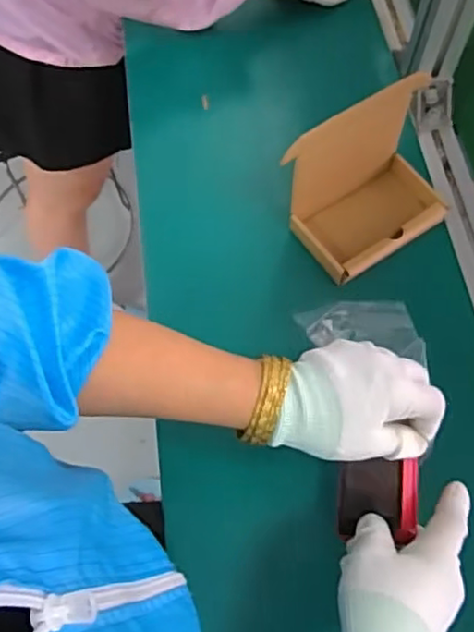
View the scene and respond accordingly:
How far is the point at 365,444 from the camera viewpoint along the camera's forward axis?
42.4 centimetres

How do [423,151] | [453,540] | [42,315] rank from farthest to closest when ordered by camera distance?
[423,151] → [453,540] → [42,315]

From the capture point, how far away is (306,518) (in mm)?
539

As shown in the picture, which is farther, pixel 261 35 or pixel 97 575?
pixel 261 35

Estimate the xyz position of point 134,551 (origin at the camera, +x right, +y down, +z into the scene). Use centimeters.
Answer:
(-5.1, 11.5, 32.0)

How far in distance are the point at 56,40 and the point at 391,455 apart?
655 millimetres

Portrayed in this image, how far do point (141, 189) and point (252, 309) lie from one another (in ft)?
0.626

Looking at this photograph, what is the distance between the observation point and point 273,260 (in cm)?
64.8

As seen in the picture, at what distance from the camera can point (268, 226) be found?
662mm

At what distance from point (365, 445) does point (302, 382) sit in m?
0.056

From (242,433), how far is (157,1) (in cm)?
47.8

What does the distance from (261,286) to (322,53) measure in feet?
0.991

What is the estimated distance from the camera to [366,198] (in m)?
0.673

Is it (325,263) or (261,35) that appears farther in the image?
(261,35)

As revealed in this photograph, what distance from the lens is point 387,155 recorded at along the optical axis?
660 mm

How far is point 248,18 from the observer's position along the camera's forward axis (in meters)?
0.778

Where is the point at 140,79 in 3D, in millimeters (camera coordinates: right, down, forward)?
(-109, -271, 724)

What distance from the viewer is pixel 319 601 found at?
0.508 meters

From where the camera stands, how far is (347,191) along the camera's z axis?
2.179 feet

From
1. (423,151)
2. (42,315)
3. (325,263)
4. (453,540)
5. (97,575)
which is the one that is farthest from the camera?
(423,151)

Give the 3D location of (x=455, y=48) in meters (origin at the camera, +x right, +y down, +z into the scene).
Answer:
(0.228, -0.279, 0.673)

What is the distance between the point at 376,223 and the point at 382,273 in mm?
59

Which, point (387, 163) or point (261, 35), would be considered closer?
point (387, 163)
